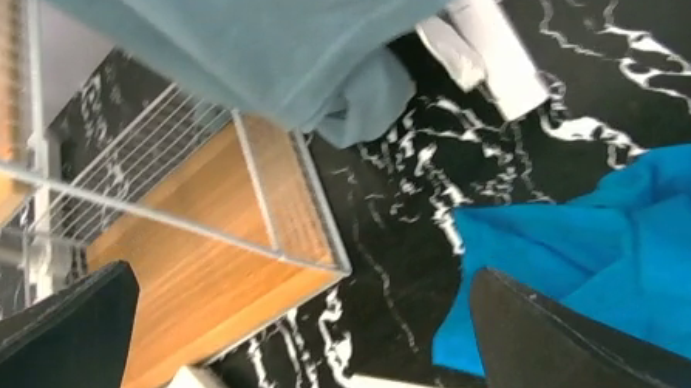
Would the gripper have to move left or right to meet the blue cloth at [673, 254]?
right
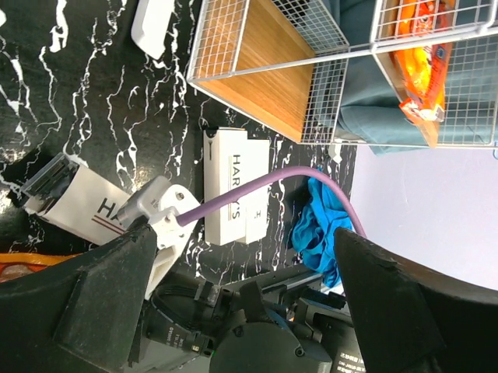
Would the gripper have to move left or right to meet the box at [226, 165]?
left
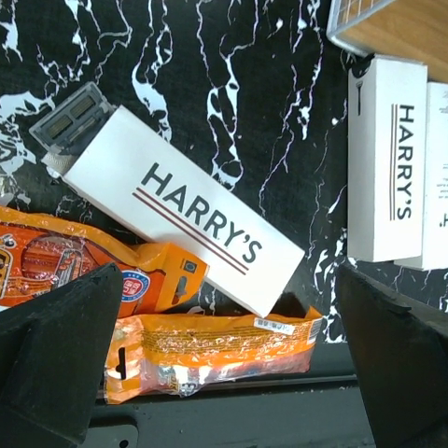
Would the gripper have to move left or right to meet the orange bag at [1, 256]?
left
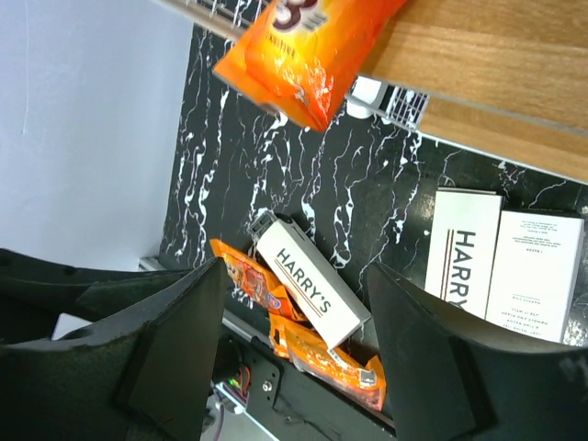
Would the gripper have to move left or right to meet the box at [329, 303]?
right
